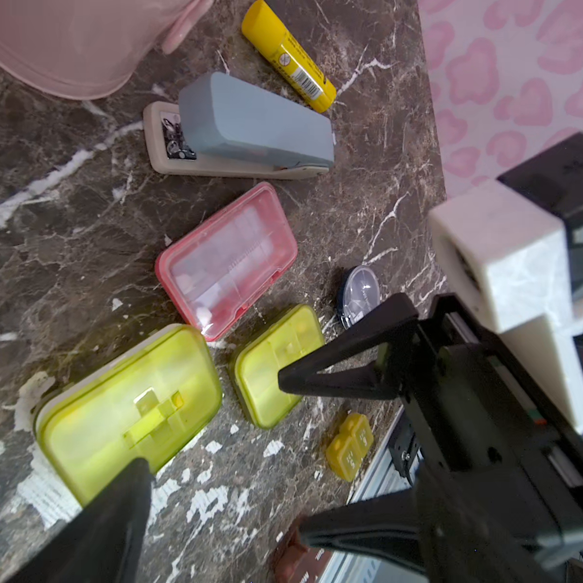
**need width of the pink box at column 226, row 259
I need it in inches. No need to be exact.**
It measures about 3in.

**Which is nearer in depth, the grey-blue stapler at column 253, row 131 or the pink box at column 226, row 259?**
The grey-blue stapler, it seems.

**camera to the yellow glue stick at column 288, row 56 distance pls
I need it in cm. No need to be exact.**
About 27cm.

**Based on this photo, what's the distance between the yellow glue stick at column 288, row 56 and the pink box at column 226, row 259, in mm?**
roughly 169mm

